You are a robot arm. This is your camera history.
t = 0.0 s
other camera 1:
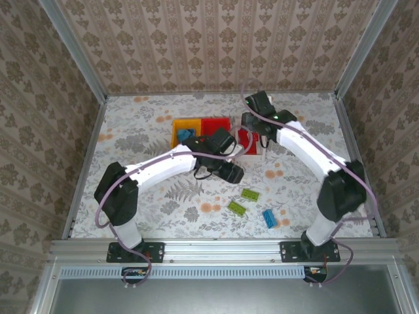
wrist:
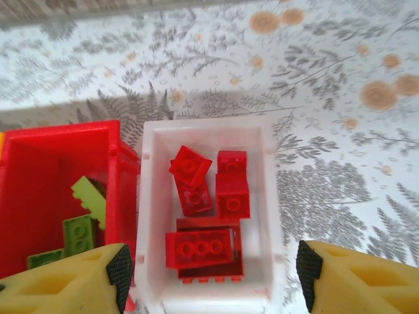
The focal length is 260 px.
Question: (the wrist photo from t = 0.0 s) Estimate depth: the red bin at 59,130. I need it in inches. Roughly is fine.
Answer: 10

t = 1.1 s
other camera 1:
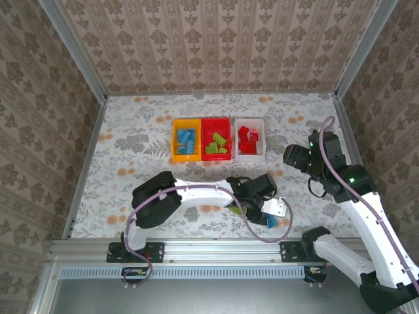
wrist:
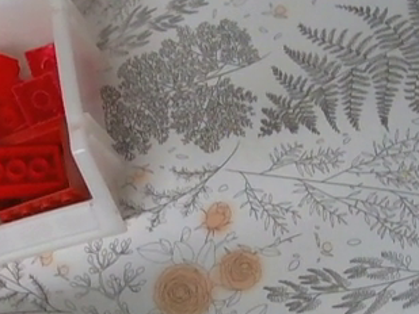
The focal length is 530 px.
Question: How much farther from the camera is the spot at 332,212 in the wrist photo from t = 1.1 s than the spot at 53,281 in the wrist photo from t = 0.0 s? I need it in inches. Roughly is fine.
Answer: 11

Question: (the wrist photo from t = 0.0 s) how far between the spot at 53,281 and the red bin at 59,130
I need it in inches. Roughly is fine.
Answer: 8

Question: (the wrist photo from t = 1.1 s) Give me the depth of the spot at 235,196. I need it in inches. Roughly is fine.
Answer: 14

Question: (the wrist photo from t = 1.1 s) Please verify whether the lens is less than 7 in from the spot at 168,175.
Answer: nope

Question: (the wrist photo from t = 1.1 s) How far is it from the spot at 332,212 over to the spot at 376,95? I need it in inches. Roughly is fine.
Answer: 3

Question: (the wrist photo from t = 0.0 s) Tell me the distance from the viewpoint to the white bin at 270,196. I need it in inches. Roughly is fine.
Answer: 8

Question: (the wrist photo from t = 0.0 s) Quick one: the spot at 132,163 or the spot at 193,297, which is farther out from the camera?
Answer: spot at 132,163

